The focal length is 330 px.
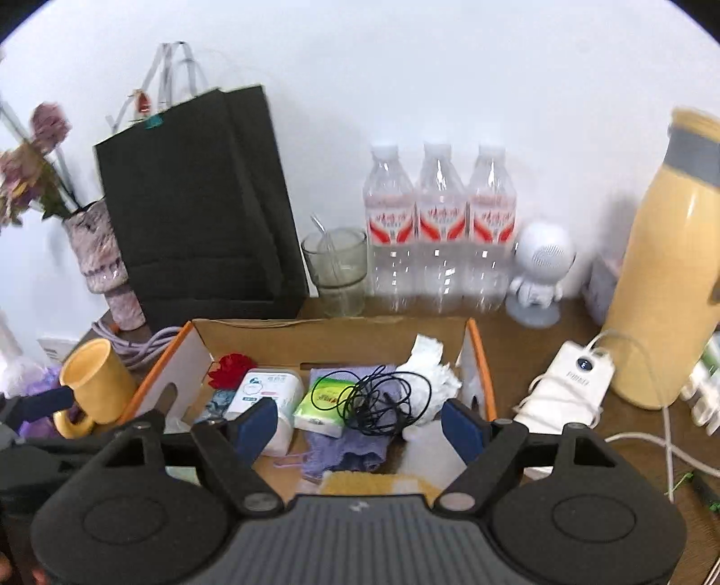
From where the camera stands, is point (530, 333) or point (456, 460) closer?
point (456, 460)

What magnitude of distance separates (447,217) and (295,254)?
0.716 ft

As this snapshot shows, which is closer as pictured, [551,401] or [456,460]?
[456,460]

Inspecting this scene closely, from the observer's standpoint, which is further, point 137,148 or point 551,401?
point 137,148

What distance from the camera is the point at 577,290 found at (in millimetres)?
450

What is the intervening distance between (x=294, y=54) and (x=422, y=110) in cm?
17.7

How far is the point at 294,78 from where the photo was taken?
1.087 feet

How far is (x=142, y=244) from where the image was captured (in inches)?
15.28

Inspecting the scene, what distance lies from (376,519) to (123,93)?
24.72 inches

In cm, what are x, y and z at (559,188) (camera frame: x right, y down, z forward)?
(26.4, -18.0, 36.5)

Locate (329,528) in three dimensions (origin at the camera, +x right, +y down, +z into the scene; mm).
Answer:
(-5, 35, 49)

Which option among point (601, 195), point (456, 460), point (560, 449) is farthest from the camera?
point (601, 195)

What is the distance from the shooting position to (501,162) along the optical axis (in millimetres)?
334

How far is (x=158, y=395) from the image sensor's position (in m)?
0.307

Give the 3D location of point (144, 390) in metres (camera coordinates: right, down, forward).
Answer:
(-0.222, 0.068, 0.287)

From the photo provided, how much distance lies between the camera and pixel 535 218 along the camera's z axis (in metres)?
0.398

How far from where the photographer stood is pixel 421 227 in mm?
387

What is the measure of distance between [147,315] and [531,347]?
56.6 centimetres

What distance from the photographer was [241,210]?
0.336 metres

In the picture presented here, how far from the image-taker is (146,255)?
0.399 m

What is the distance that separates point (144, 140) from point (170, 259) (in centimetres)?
16.8

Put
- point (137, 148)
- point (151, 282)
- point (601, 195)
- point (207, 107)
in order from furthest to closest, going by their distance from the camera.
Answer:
point (151, 282)
point (601, 195)
point (137, 148)
point (207, 107)

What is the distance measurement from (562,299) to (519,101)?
0.977 ft
